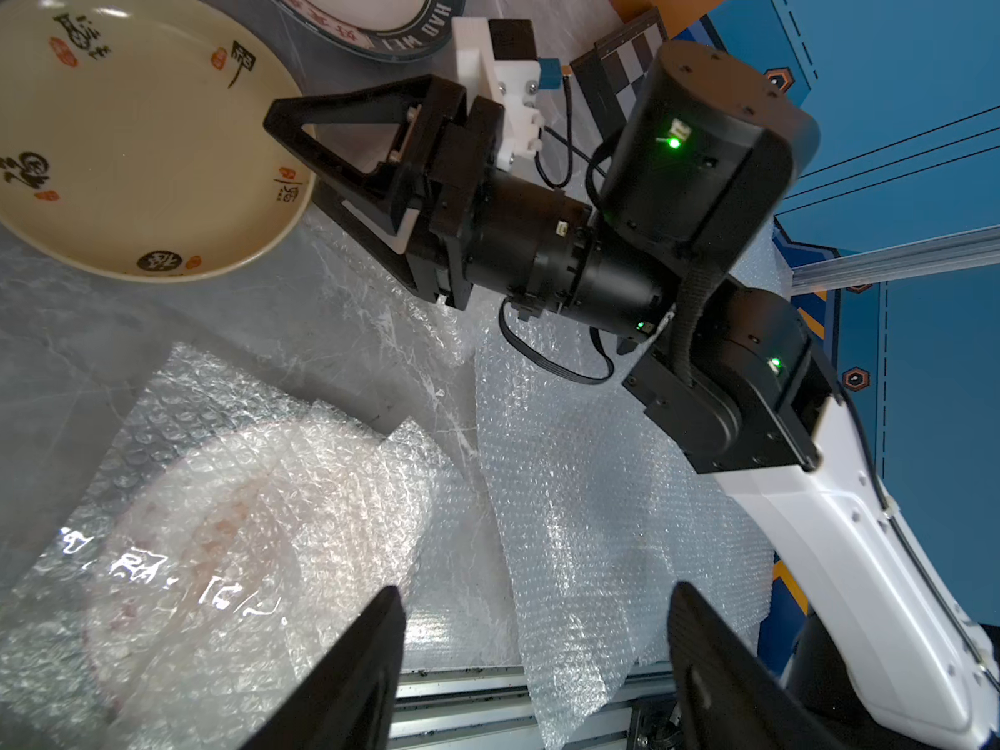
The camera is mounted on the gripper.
closer to the fingers: the bubble wrap sheet at pixel <250, 517> or the cream plate at pixel <113, 147>
bubble wrap sheet
